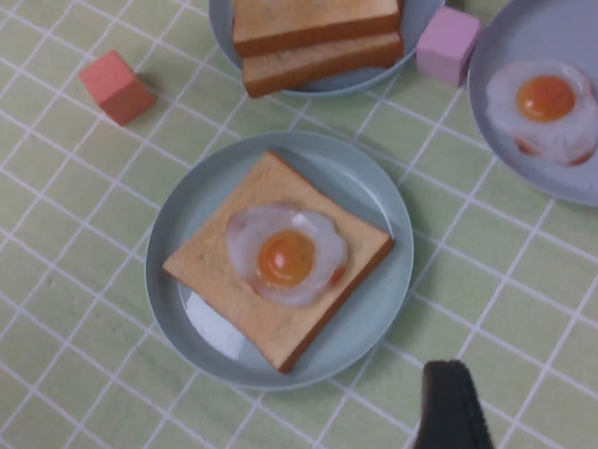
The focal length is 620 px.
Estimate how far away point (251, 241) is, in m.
0.423
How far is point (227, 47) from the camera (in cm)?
48.6
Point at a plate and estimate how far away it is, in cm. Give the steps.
Location: (342, 172)
Edge pixels: (158, 322), (402, 199)
Span in the image = √((402 − 158)² + (322 − 199)²) = 273 px
Real span ≈ 18.6 cm
Depth = focal length × real span ÷ span in the image = 620 × 18.6 ÷ 273 = 42.2 cm
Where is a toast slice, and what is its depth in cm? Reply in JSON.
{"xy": [281, 327], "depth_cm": 40.5}
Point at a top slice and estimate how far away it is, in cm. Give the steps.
Location: (278, 24)
Edge pixels: (233, 28), (398, 28)
Span in the image = 398 − 233 = 165 px
Real span ≈ 11.7 cm
Depth = focal length × real span ÷ span in the image = 620 × 11.7 ÷ 165 = 44.0 cm
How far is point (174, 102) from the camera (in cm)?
49.6
